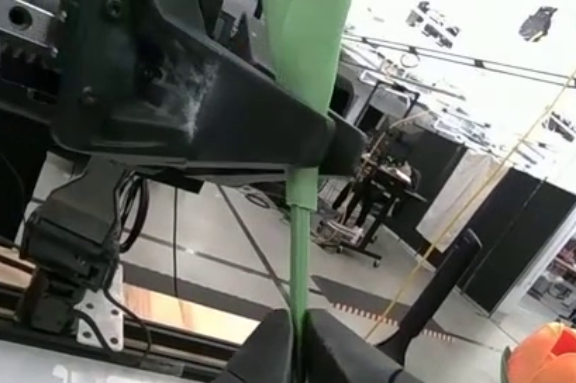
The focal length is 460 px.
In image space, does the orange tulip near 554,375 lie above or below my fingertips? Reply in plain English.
The orange tulip near 554,375 appears below the fingertips in the picture.

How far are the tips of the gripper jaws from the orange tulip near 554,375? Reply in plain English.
13.7 centimetres in a straight line.

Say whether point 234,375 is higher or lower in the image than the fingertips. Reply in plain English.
In the image, point 234,375 appears lower than the fingertips.

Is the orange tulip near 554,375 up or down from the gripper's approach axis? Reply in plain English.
Move the gripper down.

